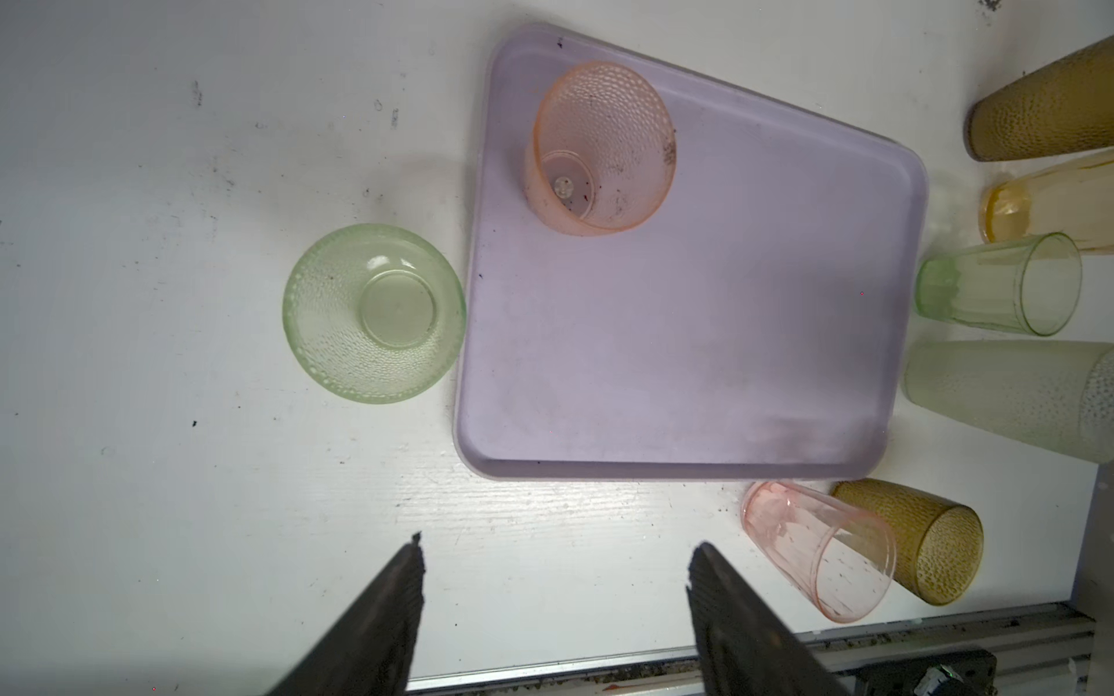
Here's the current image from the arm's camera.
Input: Is the horizontal gap from the dimpled translucent pink tumbler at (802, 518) to the right edge bigger than half the image width?
Output: no
Input: If the picture stays fixed, which way must the frame move to put the dimpled translucent pink tumbler in the centre, right or left?
Output: right
Input: Would someone be mistaken to describe the dimpled translucent pink tumbler as smaller than the tray at (690, 346)?
Output: no
Input: With a close-up lens at one fixed working distance, which of the dimpled translucent pink tumbler or the tray at (690, 346) would take less scanning to image completely?
Output: the dimpled translucent pink tumbler
